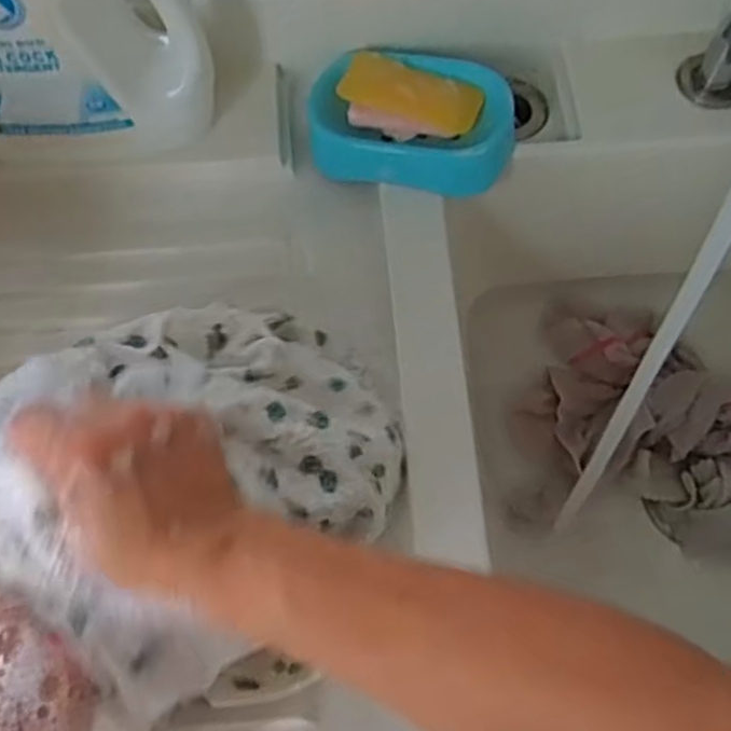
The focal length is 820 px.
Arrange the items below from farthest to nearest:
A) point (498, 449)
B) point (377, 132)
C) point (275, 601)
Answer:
point (498, 449) > point (377, 132) > point (275, 601)

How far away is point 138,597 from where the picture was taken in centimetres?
35.1

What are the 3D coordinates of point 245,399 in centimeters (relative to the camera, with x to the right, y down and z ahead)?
(-6.5, 1.8, 44.9)

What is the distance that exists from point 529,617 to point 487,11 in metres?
0.476

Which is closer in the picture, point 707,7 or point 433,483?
point 433,483

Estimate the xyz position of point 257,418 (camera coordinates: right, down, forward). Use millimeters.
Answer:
(-59, 28, 450)

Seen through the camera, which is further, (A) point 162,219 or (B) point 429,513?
(A) point 162,219

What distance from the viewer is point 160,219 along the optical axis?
584 millimetres

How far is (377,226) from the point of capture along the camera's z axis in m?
0.569

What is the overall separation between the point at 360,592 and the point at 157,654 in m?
0.103

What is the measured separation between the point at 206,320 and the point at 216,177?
0.518ft

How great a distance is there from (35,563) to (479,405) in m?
0.430

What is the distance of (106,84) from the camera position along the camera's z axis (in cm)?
50.8

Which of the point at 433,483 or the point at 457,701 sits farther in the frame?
the point at 433,483

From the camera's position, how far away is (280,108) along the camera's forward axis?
0.608 meters

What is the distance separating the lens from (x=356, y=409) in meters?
0.493

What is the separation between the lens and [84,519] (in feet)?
1.110

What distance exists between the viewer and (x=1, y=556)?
342 millimetres

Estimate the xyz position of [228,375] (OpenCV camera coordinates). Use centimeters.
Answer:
(-7.8, 0.5, 46.6)

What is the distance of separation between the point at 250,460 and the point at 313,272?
16.9 centimetres

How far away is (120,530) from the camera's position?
338mm

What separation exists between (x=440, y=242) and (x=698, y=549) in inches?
13.14

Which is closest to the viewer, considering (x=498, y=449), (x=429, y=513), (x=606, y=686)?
(x=606, y=686)
